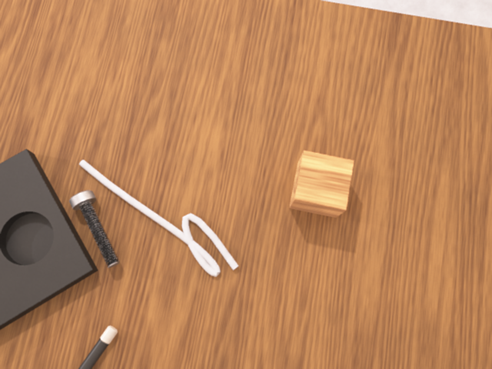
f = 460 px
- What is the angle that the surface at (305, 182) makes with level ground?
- approximately 0°
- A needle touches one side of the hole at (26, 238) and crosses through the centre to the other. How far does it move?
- approximately 2 inches
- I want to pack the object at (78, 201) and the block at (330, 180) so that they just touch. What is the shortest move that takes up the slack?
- approximately 6 inches
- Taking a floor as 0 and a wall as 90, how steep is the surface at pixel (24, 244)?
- approximately 0°
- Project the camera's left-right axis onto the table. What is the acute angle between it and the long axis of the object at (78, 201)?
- approximately 61°
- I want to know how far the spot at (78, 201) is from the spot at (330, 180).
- approximately 9 inches
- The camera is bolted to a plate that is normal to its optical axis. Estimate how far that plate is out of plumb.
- approximately 78°
